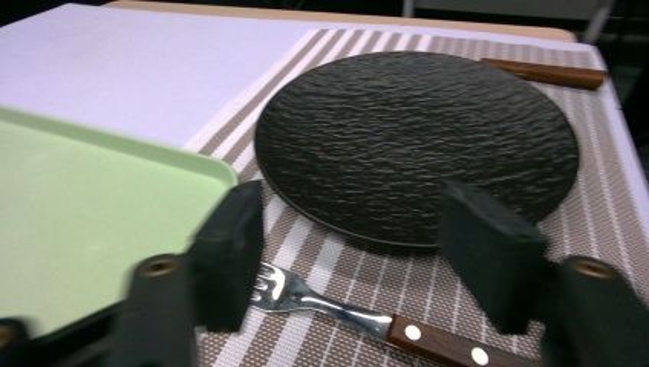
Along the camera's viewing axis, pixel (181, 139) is 27.2 centimeters out.
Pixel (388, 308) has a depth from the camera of 16.1 centimeters.
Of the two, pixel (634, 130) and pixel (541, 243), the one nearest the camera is pixel (541, 243).
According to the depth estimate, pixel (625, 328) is 5.1 centimeters from the camera.
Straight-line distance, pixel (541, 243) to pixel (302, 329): 11.9 centimeters.
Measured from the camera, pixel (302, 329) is 15.6 centimeters away.
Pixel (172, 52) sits 40.7 centimeters from the camera.
